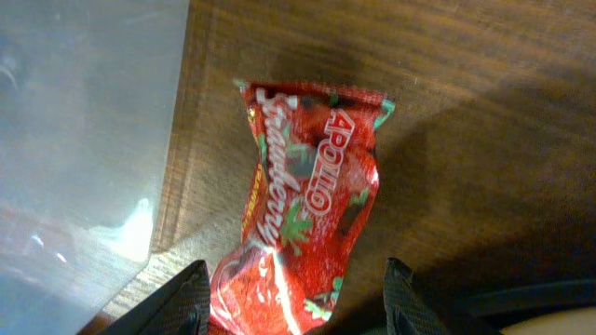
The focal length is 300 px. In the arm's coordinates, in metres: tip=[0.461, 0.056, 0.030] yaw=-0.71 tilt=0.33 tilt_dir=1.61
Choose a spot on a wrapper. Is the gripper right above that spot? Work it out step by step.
Wrapper: pixel (307, 205)
Going straight down, the gripper lands at: (296, 275)
Offset right in the picture ≈ 0.003 m
Offset up in the picture ≈ 0.022 m
Picture right, in the arm's axes = (cos(yaw), sin(yaw)) = (cos(-0.71), sin(-0.71)) = (0.758, -0.652)
Picture up, in the arm's axes = (-sin(yaw), cos(yaw)) = (0.652, 0.758)
Move = offset right × picture right + offset up × picture up = 0.003 × (0.758, -0.652) + 0.022 × (0.652, 0.758) = (0.017, 0.015) m
Target = tip + move = (0.461, 0.056) + (0.017, 0.015) = (0.478, 0.071) m
Distance to move = √(0.017² + 0.015²) = 0.023 m
Lined up (within 0.02 m)? 0.023 ≥ 0.02, so no
